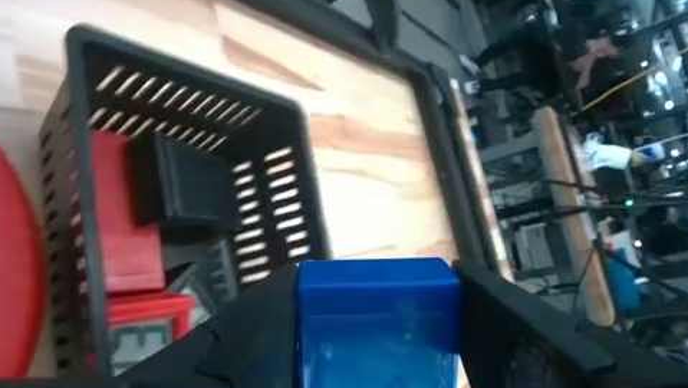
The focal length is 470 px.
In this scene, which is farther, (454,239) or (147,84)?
(454,239)

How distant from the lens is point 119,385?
0.113 feet

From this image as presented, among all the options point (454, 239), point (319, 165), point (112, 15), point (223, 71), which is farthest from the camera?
point (454, 239)

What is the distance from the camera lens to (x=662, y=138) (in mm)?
2964

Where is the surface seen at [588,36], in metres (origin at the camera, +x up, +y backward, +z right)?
(1.131, -3.373, 1.754)

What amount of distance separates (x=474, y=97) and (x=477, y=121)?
50.35 inches

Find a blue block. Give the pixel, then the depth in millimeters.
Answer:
[377, 342], 90 millimeters

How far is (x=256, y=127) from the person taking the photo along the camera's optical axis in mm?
226

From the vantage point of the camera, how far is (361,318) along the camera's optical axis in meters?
0.089

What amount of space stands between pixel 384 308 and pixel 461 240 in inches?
17.45

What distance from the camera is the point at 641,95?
3.172 m

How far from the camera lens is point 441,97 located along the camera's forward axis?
1.847 ft

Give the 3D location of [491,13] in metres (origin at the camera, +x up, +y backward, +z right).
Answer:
(1.540, -4.011, 1.262)

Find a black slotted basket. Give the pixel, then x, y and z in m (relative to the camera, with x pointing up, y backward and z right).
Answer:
[283,124], at (0.033, -0.223, -0.029)

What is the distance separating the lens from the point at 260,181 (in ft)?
0.737

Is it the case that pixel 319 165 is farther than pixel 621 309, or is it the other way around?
pixel 621 309

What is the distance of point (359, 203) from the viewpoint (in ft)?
1.193

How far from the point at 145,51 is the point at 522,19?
4.220 m

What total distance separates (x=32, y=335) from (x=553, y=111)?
5.916 ft
